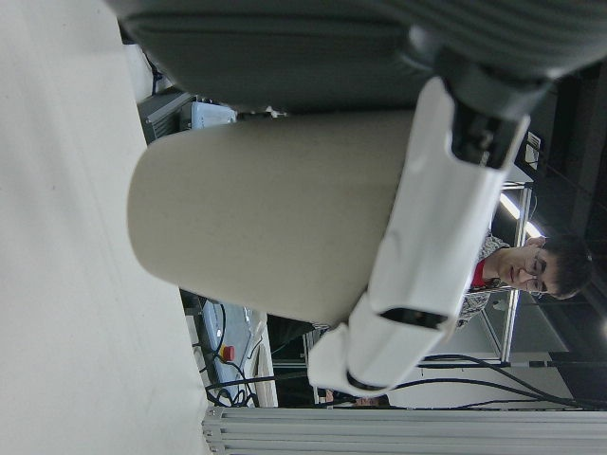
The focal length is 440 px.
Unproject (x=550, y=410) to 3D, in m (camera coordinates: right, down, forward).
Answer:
(0.319, 0.241, 0.569)

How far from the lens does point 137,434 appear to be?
44.0cm

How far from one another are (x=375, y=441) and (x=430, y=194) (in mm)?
593

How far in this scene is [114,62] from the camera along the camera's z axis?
0.42 metres

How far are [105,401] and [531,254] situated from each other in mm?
1229

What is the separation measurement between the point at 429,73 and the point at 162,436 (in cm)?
52.2

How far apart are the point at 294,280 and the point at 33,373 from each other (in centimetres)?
28.6

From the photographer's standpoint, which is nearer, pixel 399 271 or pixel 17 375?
pixel 399 271

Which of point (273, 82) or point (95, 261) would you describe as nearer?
point (273, 82)

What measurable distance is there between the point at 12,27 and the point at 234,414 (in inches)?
20.55

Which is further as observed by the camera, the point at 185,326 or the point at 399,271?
the point at 185,326

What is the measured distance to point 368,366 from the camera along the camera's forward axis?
100 millimetres

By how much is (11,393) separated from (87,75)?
0.842ft

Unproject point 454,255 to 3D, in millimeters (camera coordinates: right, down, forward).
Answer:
(27, 5, 80)

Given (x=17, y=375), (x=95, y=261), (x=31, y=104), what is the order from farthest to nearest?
1. (x=95, y=261)
2. (x=31, y=104)
3. (x=17, y=375)

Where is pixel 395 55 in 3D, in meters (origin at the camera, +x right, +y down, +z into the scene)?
(0.016, -0.030, 0.078)

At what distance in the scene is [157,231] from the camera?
4.83 inches

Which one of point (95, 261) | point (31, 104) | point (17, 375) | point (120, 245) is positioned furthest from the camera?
point (120, 245)

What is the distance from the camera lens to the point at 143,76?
2.115 ft

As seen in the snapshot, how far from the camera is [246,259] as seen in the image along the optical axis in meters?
0.11

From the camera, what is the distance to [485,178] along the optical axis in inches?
2.89

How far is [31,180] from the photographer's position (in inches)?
12.14

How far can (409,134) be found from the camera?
99mm
